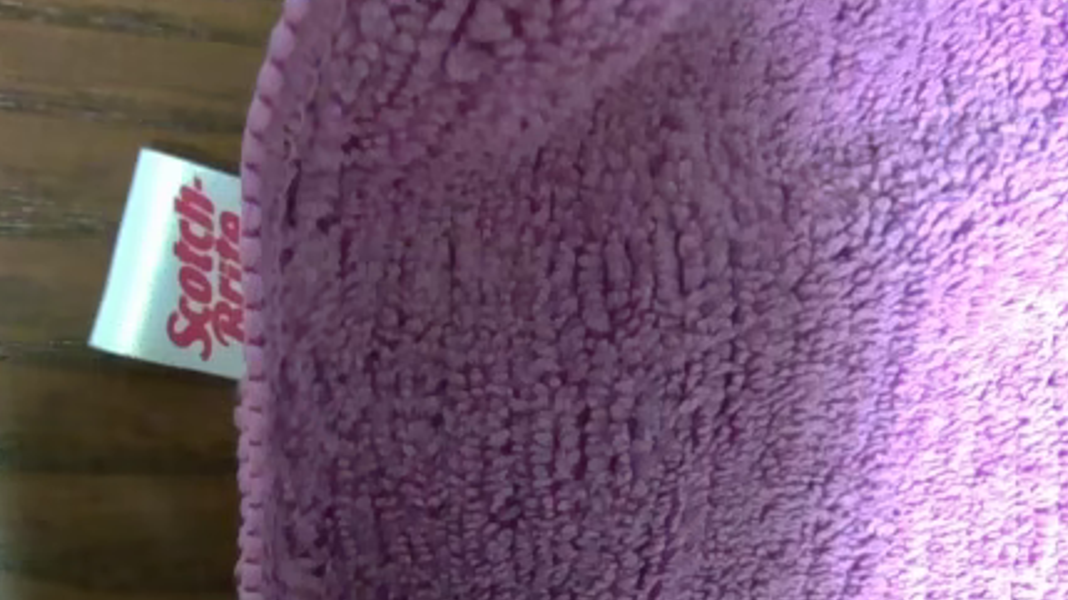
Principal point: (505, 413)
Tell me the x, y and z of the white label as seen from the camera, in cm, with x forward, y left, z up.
(8.2, 3.4, 1.0)
